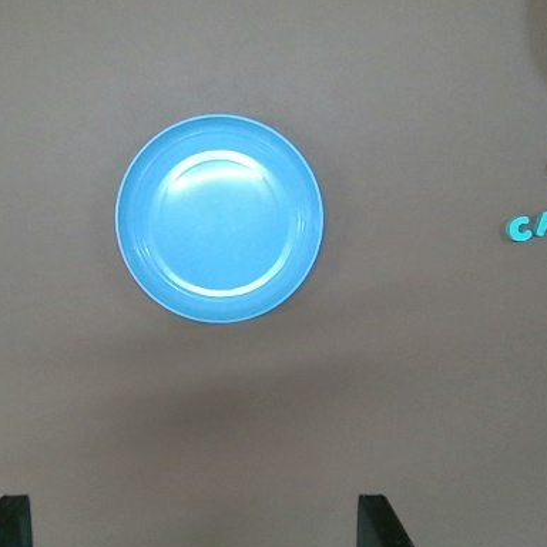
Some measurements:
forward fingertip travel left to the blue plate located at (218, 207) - 39.1 cm.
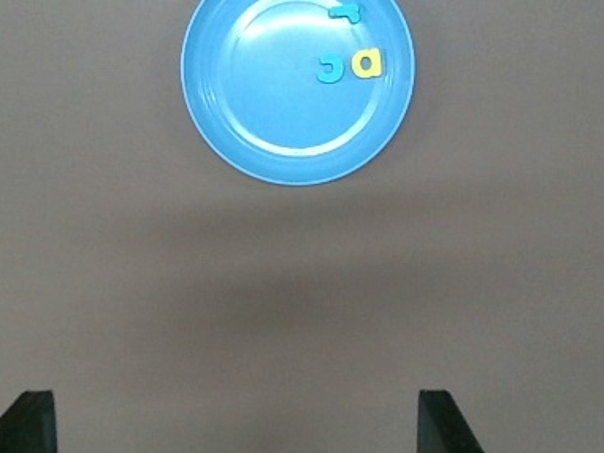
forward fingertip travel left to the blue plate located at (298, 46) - 38.5 cm.
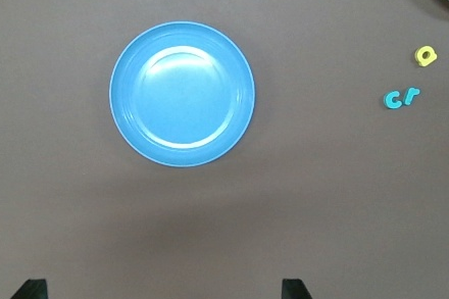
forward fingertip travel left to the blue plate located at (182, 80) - 40.1 cm.
